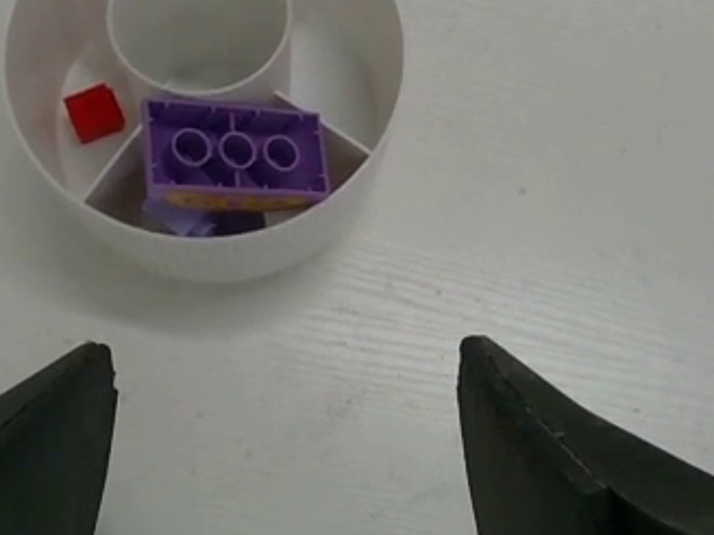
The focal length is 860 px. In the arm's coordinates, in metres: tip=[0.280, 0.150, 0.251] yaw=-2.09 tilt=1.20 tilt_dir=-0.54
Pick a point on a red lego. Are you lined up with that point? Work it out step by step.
Red lego: at (96, 116)
Going straight down, the gripper lands at: (287, 463)
Offset right in the picture ≈ -0.080 m
Offset up in the picture ≈ 0.141 m
Picture right, in the arm's axes = (cos(yaw), sin(yaw)) = (cos(-2.09), sin(-2.09)) = (-0.496, -0.868)
Picture up, in the arm's axes = (-sin(yaw), cos(yaw)) = (0.868, -0.496)
Move = offset right × picture right + offset up × picture up = -0.080 × (-0.496, -0.868) + 0.141 × (0.868, -0.496) = (0.162, 0.000) m
Target = tip + move = (0.280, 0.150) + (0.162, 0.000) = (0.442, 0.150) m
Length of the move = √(0.162² + 0.000²) = 0.162 m
Lined up (within 0.02 m)? 0.162 ≥ 0.02, so no
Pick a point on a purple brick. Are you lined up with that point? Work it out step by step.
Purple brick: at (216, 155)
Going straight down, the gripper lands at: (287, 463)
Offset right in the picture ≈ -0.023 m
Offset up in the picture ≈ 0.091 m
Picture right, in the arm's axes = (cos(yaw), sin(yaw)) = (cos(-2.09), sin(-2.09)) = (-0.496, -0.868)
Picture up, in the arm's axes = (-sin(yaw), cos(yaw)) = (0.868, -0.496)
Move = offset right × picture right + offset up × picture up = -0.023 × (-0.496, -0.868) + 0.091 × (0.868, -0.496) = (0.090, -0.025) m
Target = tip + move = (0.280, 0.150) + (0.090, -0.025) = (0.370, 0.125) m
Length of the move = √(0.090² + (-0.025)²) = 0.093 m
Lined up (within 0.02 m)? 0.093 ≥ 0.02, so no
